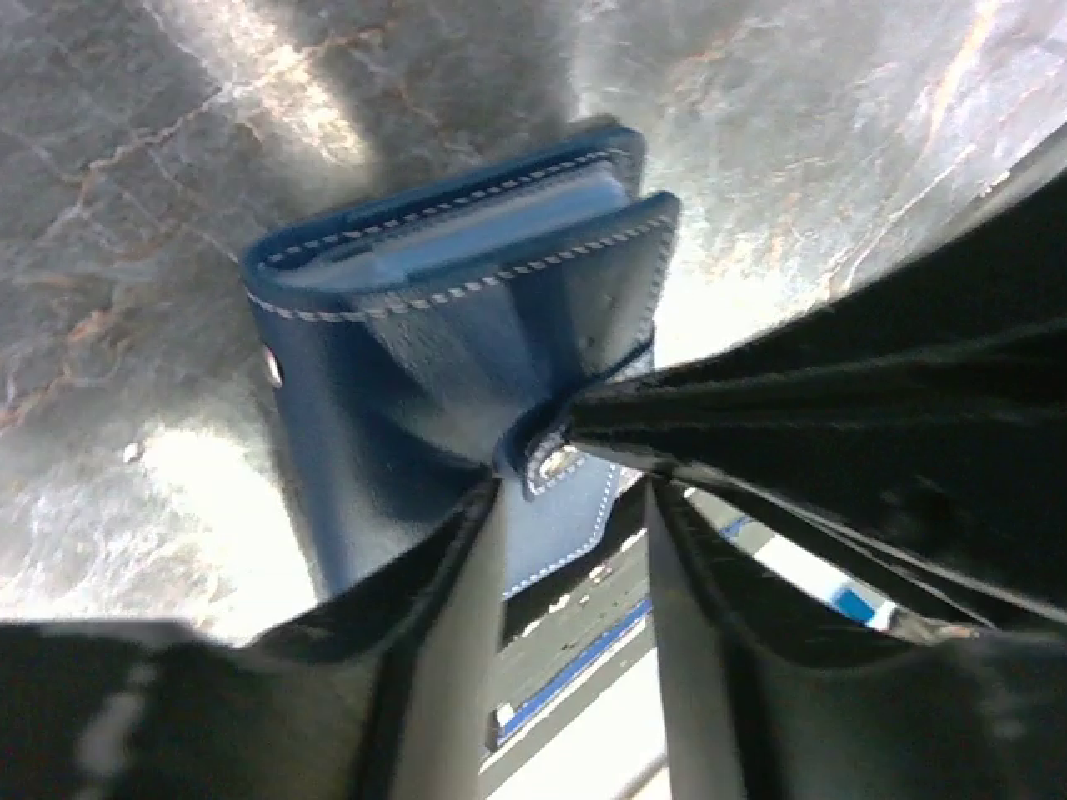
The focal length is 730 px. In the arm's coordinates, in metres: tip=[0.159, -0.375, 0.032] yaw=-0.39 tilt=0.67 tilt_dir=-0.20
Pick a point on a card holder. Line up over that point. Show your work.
Card holder: at (455, 299)
Spot straight below the gripper: (505, 424)
Error right in the image ~ -0.018 m
Error up in the image ~ 0.053 m
Image right, in the arm's axes = (cos(yaw), sin(yaw)) = (cos(-0.39), sin(-0.39)) = (0.925, -0.380)
Image up, in the arm's axes = (-sin(yaw), cos(yaw)) = (0.380, 0.925)
Move = error right * image right + error up * image up = -0.018 * (0.925, -0.380) + 0.053 * (0.380, 0.925) = (0.003, 0.056) m
Goal = tip + move = (0.159, -0.375) + (0.003, 0.056) = (0.162, -0.319) m
Length of the move = sqrt(0.003**2 + 0.056**2) = 0.056 m
Already lined up (within 0.02 m)? 0.056 >= 0.02, so no
